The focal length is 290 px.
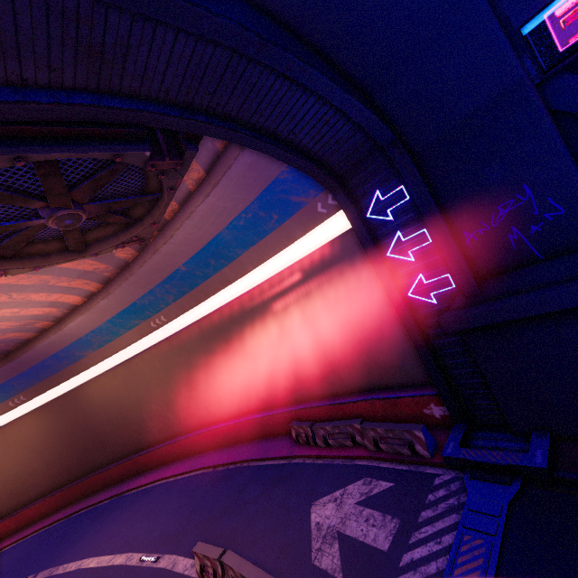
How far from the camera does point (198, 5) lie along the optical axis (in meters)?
4.39

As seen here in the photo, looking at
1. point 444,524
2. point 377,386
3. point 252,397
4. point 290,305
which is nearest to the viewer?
point 444,524

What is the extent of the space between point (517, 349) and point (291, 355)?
924 cm

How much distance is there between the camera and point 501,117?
645 centimetres

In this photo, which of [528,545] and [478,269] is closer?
[528,545]

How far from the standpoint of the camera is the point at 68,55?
448cm

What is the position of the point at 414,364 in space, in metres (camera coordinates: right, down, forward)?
(4.60, 2.77, 10.63)

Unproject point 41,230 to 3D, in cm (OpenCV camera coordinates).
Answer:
(-699, -164, 815)

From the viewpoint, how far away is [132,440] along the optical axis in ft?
69.6

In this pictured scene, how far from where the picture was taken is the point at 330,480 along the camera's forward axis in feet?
34.4

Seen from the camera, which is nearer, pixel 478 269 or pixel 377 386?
pixel 478 269

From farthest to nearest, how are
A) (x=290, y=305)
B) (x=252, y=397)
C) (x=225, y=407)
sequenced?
(x=225, y=407) > (x=252, y=397) > (x=290, y=305)

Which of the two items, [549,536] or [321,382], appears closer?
[549,536]

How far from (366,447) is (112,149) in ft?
40.0

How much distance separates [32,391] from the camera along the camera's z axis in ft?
71.1

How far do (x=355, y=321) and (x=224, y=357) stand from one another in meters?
8.81

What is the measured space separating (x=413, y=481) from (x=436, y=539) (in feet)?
6.19

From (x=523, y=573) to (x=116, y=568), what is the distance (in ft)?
47.5

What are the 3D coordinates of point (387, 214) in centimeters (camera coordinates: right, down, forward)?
(303, -228, 885)

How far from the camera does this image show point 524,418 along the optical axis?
7.88 meters

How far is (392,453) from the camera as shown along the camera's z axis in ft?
32.9

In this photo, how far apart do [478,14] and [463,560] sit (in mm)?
11067

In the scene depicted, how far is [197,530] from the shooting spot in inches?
455
